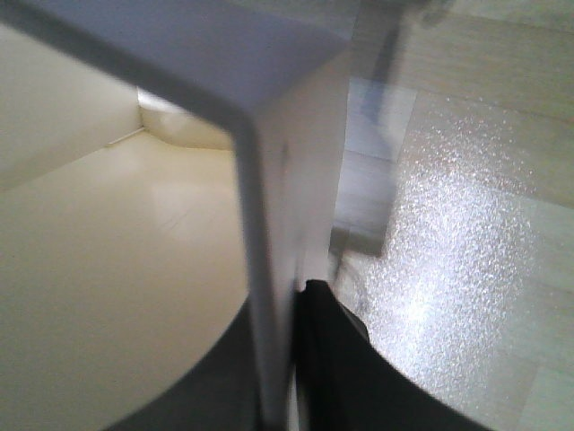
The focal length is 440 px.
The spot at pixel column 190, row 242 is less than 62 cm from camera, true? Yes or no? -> yes
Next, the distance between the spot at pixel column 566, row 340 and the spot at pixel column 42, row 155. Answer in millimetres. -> about 772 mm
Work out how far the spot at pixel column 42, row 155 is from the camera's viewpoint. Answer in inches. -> about 16.8 in
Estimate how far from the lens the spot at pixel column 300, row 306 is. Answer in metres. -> about 0.098 m
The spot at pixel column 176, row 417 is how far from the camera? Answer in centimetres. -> about 6.0 cm
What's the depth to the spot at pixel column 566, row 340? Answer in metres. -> about 0.702 m
